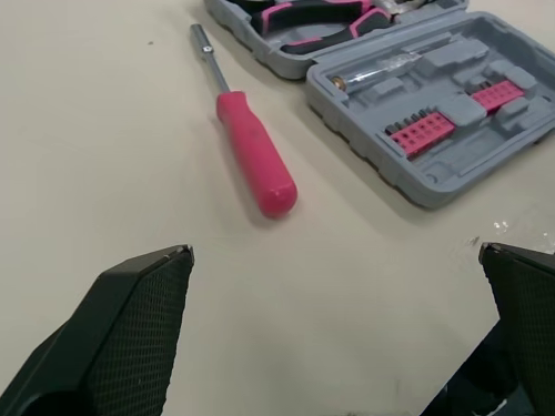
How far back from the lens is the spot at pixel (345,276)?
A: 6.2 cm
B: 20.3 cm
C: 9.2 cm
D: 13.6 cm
B
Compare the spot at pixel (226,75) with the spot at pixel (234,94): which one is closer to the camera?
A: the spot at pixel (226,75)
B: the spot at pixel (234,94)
B
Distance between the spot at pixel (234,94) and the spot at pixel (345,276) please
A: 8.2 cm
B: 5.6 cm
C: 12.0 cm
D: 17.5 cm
C
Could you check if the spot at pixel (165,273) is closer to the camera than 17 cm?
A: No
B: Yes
B
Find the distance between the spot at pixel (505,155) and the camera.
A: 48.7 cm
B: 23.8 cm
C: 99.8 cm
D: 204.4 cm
B
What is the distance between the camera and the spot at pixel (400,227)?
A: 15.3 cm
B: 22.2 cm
B
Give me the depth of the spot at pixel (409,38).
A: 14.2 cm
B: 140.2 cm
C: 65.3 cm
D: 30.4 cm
D
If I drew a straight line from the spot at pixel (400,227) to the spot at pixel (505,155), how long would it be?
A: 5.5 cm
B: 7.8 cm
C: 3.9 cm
B
